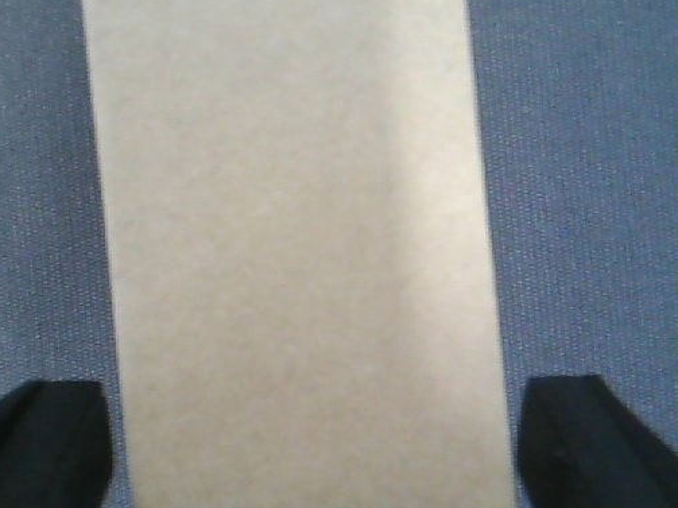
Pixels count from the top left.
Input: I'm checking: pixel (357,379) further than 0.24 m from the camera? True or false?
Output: false
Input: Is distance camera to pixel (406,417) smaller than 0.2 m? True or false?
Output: true
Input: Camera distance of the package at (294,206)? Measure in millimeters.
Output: 98 mm or so.
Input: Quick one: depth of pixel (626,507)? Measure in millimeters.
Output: Estimated at 77 mm.
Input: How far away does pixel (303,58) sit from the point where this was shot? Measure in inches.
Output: Approximately 3.9 in.
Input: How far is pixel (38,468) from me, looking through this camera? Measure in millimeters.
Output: 81 mm, roughly.
